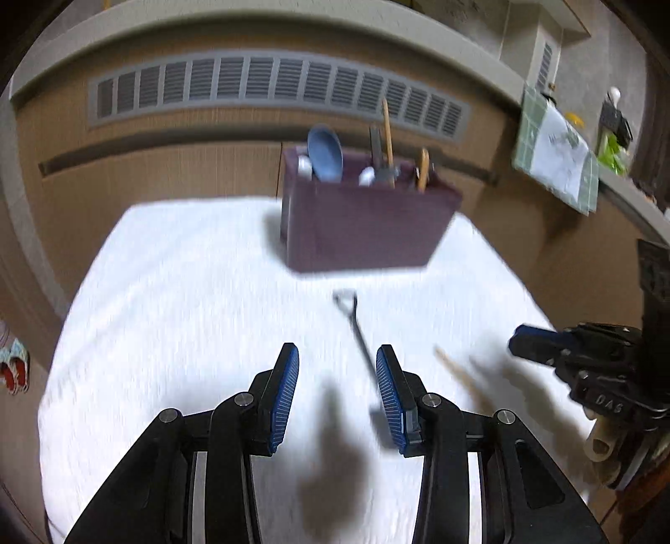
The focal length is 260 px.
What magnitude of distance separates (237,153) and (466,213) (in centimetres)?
44.3

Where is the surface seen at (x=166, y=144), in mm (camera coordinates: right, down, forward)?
(-234, -191, 261)

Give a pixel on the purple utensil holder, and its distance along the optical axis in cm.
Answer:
(360, 222), 22.8 cm

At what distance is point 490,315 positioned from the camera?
0.270m

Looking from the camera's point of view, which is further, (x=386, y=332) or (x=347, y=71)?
(x=347, y=71)

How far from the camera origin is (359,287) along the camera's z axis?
0.260 meters

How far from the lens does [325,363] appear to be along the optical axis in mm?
191

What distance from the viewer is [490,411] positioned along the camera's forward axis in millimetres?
177

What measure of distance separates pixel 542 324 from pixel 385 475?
1.007 feet

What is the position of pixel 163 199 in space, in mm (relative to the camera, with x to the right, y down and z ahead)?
(-256, -124, 306)

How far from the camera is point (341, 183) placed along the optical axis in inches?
7.63

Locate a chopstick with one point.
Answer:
(388, 137)

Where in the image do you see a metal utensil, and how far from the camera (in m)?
[356, 330], 0.221 m

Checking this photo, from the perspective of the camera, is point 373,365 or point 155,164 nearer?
point 373,365

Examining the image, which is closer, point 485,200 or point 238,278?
point 238,278

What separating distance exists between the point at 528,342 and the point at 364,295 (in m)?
0.158

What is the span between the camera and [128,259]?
216 millimetres

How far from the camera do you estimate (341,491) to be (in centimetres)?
12.2

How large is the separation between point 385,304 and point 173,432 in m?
0.219

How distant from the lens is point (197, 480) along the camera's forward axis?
4.31 inches

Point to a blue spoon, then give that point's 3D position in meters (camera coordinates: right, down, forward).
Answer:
(325, 154), at (-0.010, -0.130, 0.238)

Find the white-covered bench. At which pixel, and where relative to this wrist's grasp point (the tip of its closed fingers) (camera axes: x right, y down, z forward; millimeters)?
(175, 293), offset (-147, -25, 72)
